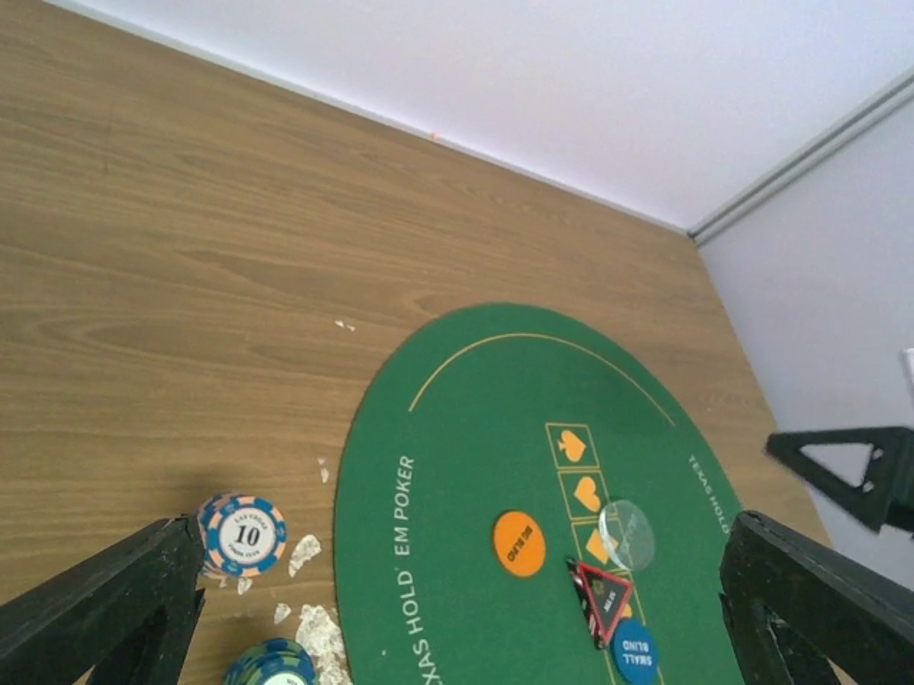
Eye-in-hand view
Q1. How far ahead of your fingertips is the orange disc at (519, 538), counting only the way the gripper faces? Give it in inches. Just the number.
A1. 10.1

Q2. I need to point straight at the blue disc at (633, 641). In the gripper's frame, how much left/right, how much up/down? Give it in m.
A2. right 0.142 and down 0.332

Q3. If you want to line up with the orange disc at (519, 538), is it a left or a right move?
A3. right

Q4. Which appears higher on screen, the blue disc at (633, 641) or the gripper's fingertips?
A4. the gripper's fingertips

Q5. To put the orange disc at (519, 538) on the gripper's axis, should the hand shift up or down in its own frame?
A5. down

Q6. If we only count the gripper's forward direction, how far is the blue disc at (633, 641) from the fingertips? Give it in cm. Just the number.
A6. 23.0

